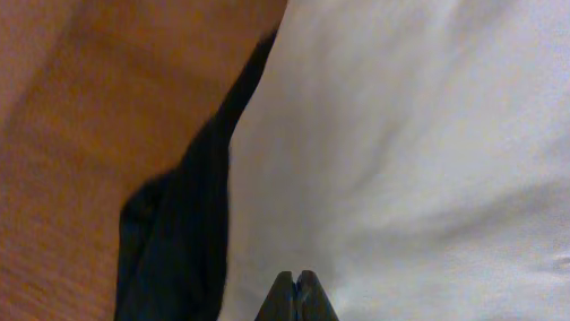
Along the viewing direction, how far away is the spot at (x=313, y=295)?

approx. 0.077 meters

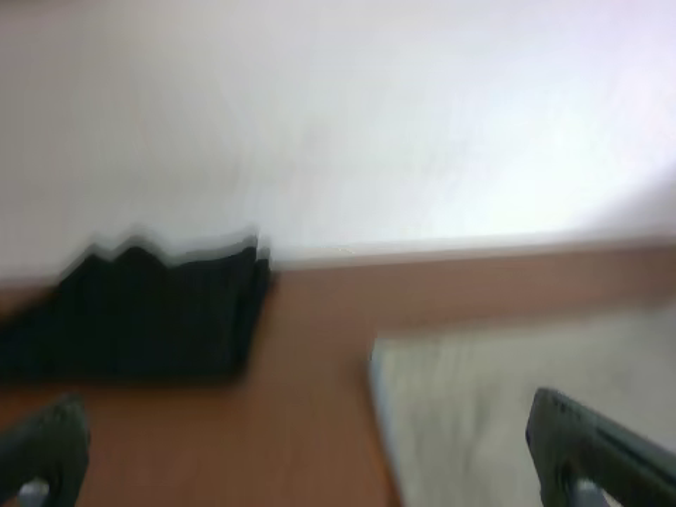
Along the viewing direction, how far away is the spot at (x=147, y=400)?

approx. 0.400 meters

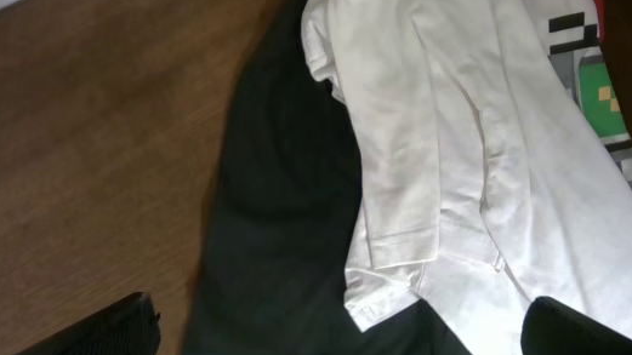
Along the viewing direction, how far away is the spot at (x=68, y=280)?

approx. 0.284 meters

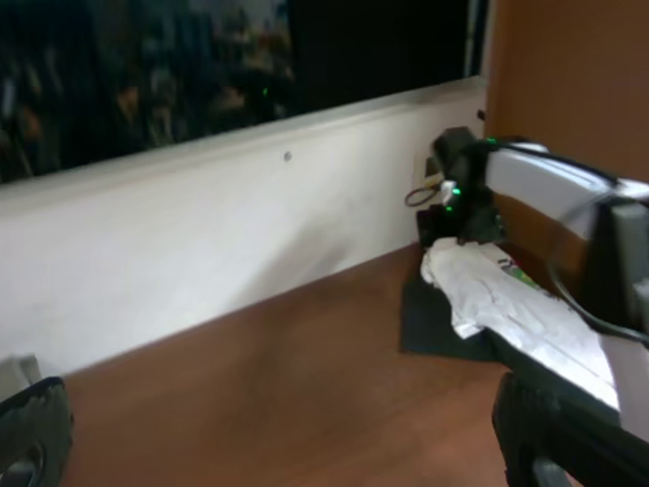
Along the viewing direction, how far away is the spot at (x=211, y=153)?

approx. 0.789 meters

